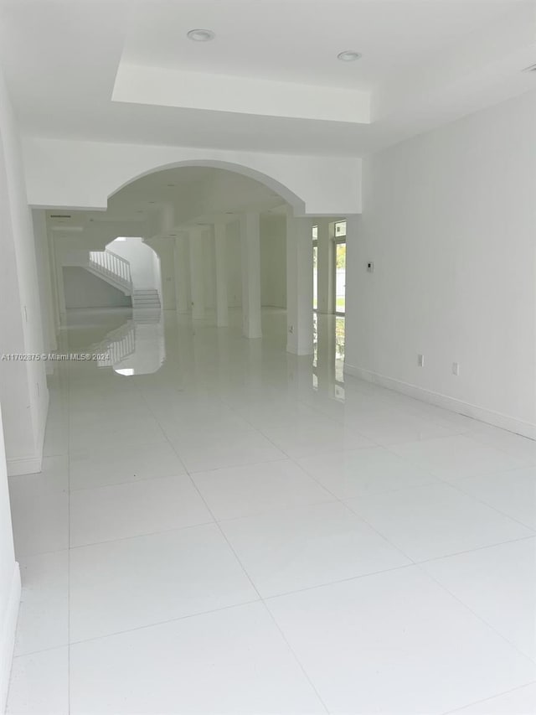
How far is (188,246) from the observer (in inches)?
646

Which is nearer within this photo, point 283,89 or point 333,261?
point 283,89

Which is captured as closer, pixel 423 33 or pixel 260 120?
pixel 423 33

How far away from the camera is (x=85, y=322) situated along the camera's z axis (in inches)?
640

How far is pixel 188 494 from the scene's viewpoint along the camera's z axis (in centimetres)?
337

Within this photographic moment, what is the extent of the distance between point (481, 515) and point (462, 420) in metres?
1.99

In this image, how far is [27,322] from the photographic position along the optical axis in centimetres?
394

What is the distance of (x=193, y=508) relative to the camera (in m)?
3.17

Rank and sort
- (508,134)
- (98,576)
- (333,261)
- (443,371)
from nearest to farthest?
(98,576)
(508,134)
(443,371)
(333,261)

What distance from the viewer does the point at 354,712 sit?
5.54 ft

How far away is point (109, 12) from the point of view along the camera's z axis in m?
2.81

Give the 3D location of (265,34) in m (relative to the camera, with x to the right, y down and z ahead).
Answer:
(-0.02, -2.26, 3.66)

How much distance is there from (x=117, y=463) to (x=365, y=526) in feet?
6.55

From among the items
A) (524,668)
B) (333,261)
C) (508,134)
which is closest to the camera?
(524,668)

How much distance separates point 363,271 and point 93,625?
5.40m

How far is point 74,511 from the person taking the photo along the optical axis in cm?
317

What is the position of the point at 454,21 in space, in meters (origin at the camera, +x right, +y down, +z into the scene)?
(1.26, -2.26, 3.52)

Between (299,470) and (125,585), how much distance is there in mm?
1618

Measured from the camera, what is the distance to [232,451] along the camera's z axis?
4164 millimetres

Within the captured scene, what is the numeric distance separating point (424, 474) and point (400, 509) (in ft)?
1.94

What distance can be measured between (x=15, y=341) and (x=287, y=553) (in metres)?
2.36

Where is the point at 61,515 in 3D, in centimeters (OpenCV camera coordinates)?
(-123, 94, 312)

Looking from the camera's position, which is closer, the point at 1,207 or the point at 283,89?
the point at 1,207
